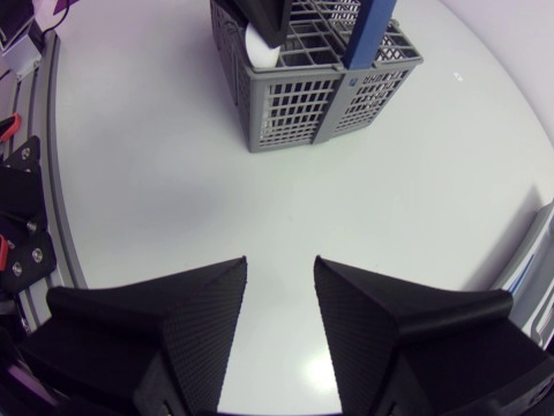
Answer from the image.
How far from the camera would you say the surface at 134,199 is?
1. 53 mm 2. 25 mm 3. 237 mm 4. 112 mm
3
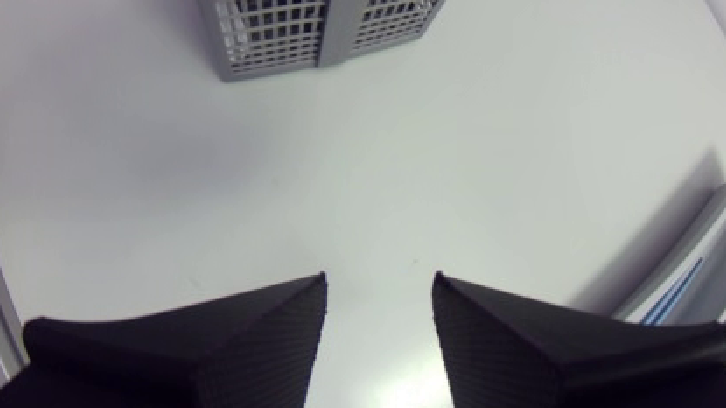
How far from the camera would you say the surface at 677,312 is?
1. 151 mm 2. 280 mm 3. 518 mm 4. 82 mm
2
